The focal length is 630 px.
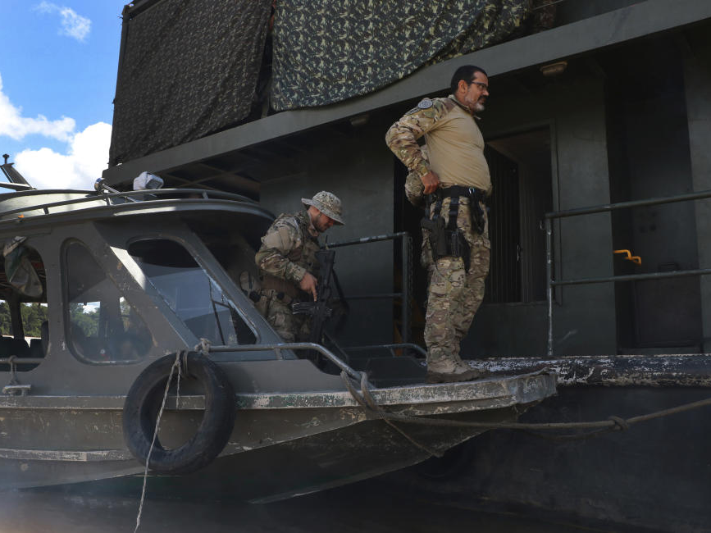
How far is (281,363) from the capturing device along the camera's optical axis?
3.63 m

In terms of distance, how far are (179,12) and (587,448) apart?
7.78 m

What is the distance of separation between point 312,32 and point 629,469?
5292 millimetres

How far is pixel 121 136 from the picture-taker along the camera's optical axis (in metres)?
9.31

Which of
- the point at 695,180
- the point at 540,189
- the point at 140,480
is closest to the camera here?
the point at 140,480

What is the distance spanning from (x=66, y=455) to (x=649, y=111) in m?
6.21

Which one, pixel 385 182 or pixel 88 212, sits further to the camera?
pixel 385 182

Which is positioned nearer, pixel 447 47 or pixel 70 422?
pixel 70 422

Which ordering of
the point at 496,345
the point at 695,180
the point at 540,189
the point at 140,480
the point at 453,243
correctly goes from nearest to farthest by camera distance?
the point at 453,243, the point at 140,480, the point at 695,180, the point at 496,345, the point at 540,189

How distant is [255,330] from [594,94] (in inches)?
153

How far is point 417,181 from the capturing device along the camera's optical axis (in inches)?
163

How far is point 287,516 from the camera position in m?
4.42

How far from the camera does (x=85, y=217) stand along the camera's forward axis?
4.25 m

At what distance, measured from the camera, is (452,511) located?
181 inches

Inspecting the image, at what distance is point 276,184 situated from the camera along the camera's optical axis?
8.46m

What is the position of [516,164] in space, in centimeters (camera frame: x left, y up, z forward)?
(-205, 130, 802)

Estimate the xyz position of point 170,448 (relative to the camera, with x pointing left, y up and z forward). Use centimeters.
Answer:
(113, -111, 381)

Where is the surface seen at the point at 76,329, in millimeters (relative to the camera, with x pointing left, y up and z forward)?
(1937, -436, 4327)

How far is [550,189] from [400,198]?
2.23m

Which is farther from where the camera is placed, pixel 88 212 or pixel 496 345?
pixel 496 345

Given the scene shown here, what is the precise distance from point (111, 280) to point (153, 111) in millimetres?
5298

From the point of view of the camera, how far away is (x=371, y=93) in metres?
6.33

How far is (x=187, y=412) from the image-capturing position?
373 cm
